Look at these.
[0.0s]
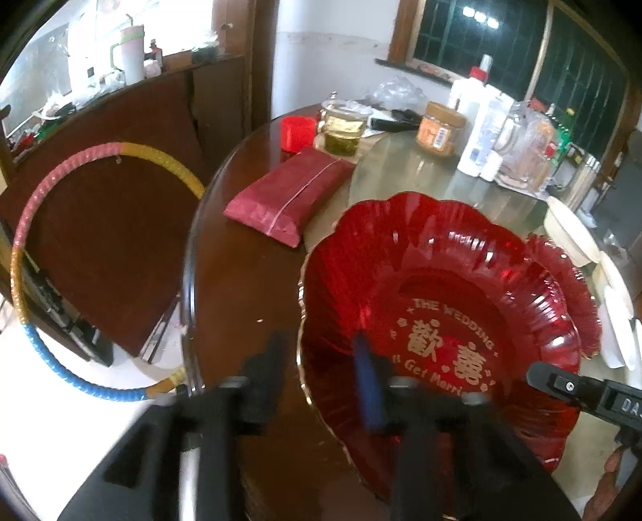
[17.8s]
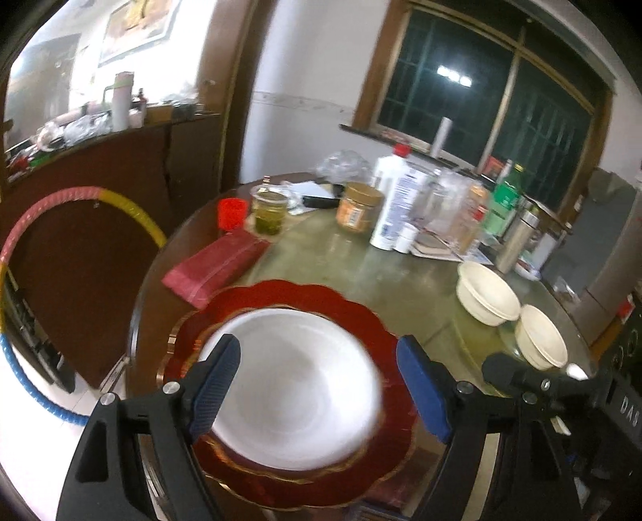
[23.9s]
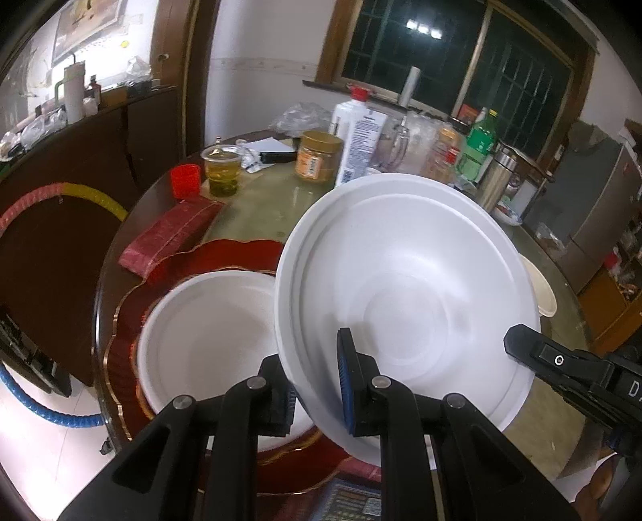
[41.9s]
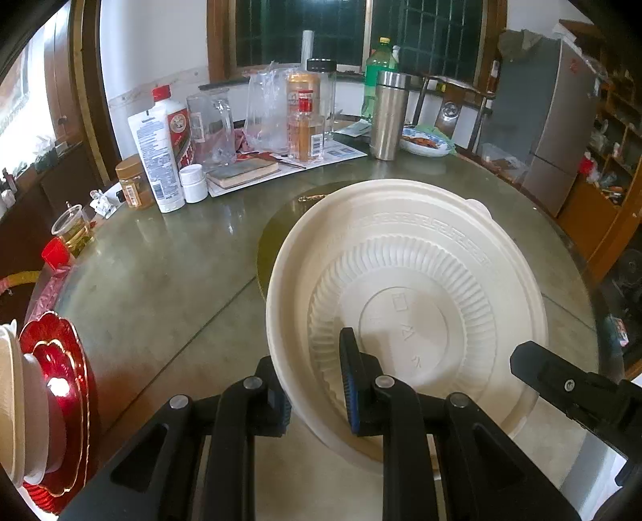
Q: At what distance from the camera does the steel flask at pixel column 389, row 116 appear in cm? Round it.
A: 39 cm
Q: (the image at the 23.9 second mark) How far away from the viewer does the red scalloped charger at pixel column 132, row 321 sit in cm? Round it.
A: 14 cm
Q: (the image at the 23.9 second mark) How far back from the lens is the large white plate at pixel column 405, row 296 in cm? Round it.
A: 15 cm
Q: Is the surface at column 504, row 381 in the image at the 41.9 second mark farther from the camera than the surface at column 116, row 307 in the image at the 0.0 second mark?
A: no
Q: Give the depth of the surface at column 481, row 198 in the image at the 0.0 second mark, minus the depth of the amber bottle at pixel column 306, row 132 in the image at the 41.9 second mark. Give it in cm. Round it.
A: -6 cm
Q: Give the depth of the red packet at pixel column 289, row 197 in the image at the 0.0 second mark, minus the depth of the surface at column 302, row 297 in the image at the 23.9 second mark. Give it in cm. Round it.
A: 13 cm
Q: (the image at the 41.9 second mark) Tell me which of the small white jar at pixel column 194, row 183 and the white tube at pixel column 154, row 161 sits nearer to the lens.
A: the white tube
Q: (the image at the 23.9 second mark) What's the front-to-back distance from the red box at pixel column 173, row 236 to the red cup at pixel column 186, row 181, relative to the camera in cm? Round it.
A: 7 cm
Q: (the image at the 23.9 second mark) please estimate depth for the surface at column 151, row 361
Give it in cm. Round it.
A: 12 cm
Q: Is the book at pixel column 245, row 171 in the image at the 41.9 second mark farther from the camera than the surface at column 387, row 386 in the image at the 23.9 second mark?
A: yes
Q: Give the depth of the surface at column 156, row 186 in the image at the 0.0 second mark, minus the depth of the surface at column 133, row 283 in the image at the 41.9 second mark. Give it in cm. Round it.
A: 45 cm
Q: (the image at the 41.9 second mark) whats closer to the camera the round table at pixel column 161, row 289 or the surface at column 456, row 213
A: the surface at column 456, row 213
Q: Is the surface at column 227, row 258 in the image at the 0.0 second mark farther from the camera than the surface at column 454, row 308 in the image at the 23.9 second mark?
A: yes
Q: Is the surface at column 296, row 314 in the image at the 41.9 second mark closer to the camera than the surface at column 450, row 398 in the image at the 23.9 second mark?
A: no
